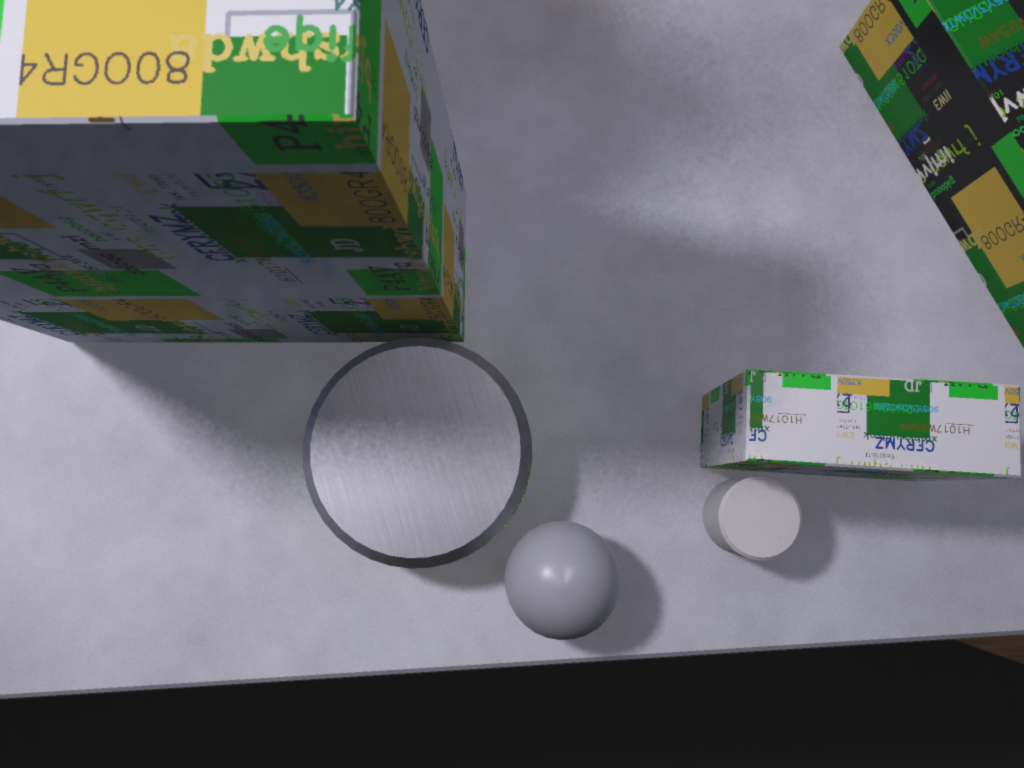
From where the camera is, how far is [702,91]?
1.115 ft

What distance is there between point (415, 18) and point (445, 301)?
0.297ft

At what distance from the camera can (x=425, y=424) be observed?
289 mm

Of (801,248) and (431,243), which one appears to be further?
(801,248)

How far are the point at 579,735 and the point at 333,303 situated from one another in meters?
0.638

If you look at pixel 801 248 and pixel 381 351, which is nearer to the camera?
pixel 381 351

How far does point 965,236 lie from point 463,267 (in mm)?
204

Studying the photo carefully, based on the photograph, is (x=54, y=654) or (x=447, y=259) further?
(x=54, y=654)

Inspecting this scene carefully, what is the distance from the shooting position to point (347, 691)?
1014mm

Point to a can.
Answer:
(417, 453)

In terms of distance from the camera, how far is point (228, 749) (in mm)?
800

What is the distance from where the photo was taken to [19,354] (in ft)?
1.095

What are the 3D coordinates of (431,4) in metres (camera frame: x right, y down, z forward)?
(-0.036, -0.168, 0.349)

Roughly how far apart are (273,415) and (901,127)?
0.285 meters

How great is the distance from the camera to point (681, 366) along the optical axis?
1.063 feet

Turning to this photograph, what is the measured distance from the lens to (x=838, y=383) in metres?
0.249

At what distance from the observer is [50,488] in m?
0.326

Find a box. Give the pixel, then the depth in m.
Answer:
[862, 427], 0.247 m

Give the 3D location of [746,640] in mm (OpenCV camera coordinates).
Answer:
(91, 100, 309)
